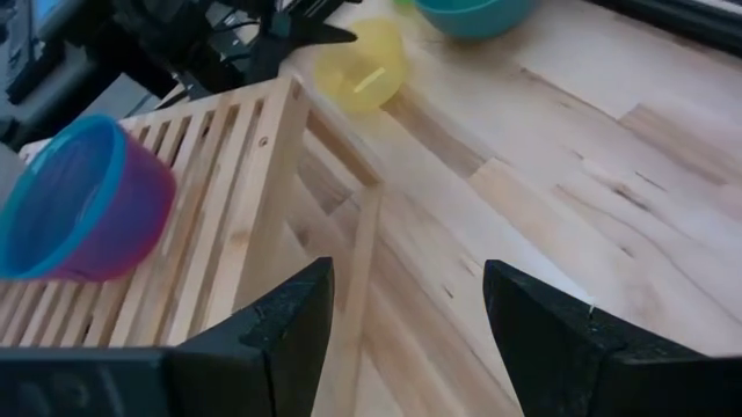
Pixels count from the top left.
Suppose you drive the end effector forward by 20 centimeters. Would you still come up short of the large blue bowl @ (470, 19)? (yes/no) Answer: Yes.
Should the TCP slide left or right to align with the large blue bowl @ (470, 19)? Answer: Right.
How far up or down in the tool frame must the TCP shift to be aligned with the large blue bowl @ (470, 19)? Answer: Up by 10.6 centimeters.
